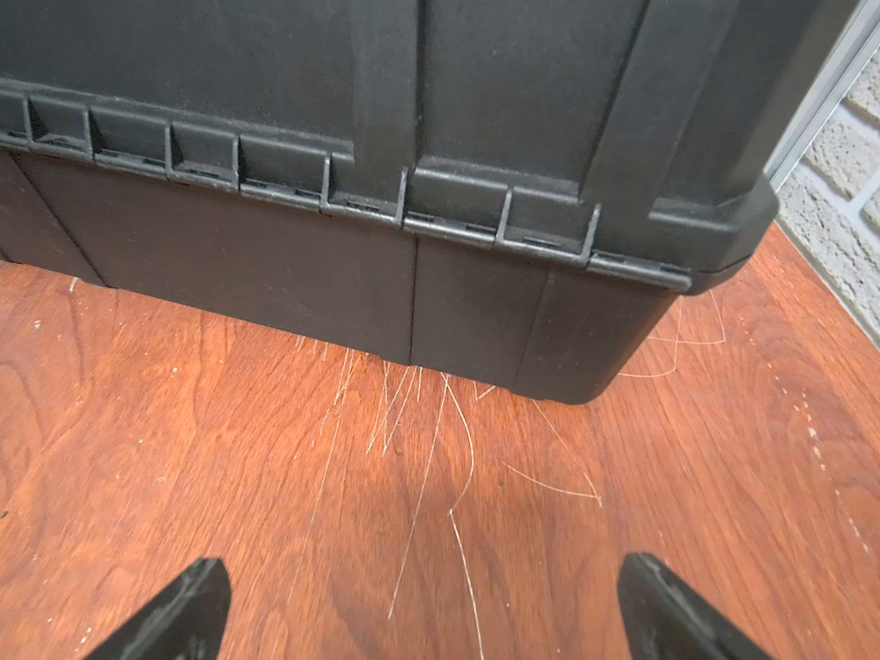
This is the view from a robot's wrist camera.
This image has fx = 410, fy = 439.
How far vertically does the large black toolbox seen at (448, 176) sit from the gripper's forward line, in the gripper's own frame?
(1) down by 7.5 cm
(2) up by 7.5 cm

2

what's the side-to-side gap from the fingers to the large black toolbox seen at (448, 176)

Right by 0.4 cm.

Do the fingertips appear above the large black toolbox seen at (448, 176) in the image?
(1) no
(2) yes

1

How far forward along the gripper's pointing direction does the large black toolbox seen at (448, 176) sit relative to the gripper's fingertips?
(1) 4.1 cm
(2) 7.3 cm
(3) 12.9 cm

2

